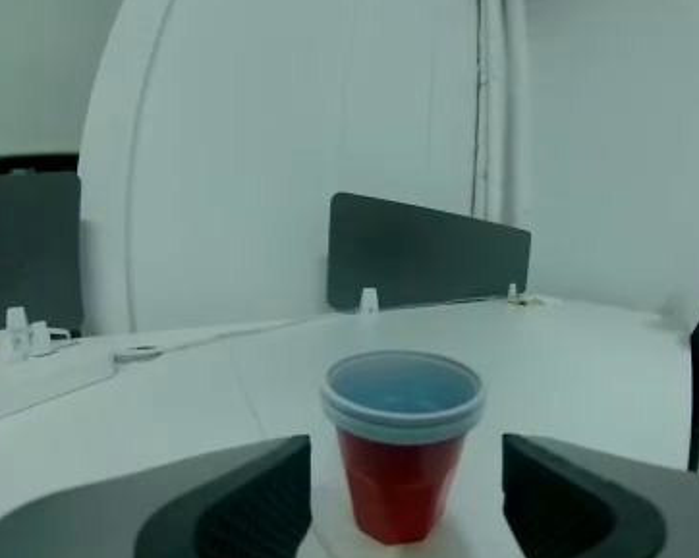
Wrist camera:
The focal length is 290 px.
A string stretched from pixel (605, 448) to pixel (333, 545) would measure eight inches.
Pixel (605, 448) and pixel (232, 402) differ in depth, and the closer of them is pixel (605, 448).
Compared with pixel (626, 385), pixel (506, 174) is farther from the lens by thirty-one inches.
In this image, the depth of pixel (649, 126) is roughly twenty-six inches.
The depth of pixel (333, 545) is four inches.
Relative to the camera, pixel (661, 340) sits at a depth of fifteen inches.
